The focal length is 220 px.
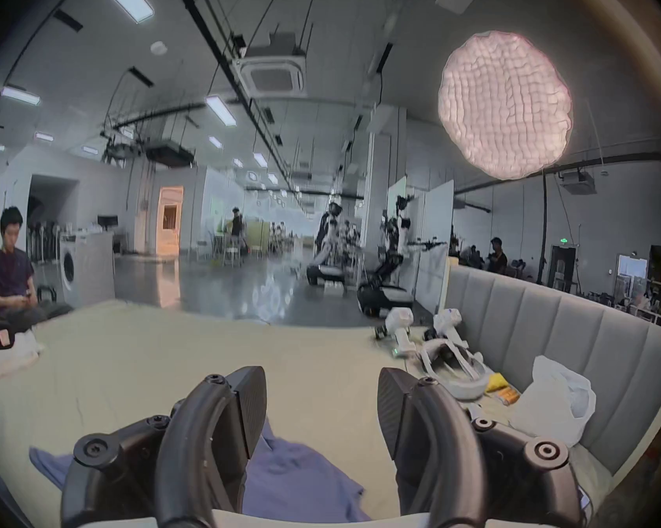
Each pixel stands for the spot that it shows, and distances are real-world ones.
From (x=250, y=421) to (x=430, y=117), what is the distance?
24.629 ft

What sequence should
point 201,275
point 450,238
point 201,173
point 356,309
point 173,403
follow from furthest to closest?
1. point 201,173
2. point 201,275
3. point 356,309
4. point 450,238
5. point 173,403

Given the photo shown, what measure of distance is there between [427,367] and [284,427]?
48.3cm

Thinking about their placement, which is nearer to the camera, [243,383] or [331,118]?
[243,383]

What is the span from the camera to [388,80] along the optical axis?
4.062 meters

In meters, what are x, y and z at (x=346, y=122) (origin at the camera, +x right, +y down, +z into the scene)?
(0.520, -4.375, 6.026)

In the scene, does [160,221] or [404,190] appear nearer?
[404,190]

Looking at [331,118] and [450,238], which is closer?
[450,238]

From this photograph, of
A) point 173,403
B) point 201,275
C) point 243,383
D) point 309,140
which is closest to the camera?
point 243,383

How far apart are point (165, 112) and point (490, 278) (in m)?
6.503

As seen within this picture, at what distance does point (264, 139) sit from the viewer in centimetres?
552.3

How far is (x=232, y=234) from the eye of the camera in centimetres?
612.1

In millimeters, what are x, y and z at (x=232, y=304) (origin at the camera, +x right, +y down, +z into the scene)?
(-1271, 519, 2682)

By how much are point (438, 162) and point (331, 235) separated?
497.0cm

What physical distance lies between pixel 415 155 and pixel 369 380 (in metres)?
7.222

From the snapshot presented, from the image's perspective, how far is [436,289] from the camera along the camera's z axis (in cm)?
270.3

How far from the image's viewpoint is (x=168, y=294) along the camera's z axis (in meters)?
2.648

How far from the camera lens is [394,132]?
5.562 m

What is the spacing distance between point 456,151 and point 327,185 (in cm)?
456.9

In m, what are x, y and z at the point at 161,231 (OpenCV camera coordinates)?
(-5.453, -1.100, 5.846)

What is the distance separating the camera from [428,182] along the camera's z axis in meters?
6.481

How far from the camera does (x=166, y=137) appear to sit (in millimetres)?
5081

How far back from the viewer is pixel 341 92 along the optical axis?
475.2 cm
